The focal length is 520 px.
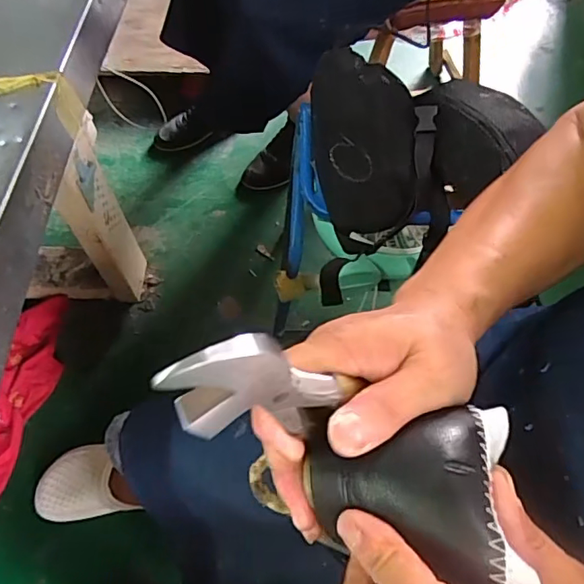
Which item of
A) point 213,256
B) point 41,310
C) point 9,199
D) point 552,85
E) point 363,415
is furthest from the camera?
point 552,85

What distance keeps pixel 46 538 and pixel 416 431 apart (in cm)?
90.6

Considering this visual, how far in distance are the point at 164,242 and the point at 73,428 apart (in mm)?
431

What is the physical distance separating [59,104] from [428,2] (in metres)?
0.741

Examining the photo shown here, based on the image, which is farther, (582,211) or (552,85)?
(552,85)

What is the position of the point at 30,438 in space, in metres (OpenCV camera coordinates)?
(-0.467, 0.255, 0.957)

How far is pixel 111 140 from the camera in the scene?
1332 millimetres

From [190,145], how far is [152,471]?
987 mm

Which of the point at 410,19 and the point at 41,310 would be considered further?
the point at 41,310

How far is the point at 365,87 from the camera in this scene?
25.90 inches

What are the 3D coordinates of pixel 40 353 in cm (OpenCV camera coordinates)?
(-49.4, 11.4, 102.7)

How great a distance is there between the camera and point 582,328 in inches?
12.85

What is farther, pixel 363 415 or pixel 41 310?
pixel 41 310

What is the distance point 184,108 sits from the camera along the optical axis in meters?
1.326

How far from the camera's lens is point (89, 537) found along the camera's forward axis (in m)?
0.944

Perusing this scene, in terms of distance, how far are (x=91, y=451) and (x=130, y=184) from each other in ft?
2.123

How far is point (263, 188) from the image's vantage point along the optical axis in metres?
1.232

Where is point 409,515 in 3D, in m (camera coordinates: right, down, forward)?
(0.048, 0.089, 0.226)

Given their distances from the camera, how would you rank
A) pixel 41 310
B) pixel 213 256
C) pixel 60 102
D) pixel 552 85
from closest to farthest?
pixel 60 102, pixel 41 310, pixel 213 256, pixel 552 85

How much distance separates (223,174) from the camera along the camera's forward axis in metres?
1.271

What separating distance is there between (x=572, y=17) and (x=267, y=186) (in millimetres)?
1179

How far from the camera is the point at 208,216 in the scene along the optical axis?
47.75 inches

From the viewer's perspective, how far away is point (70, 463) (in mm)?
921
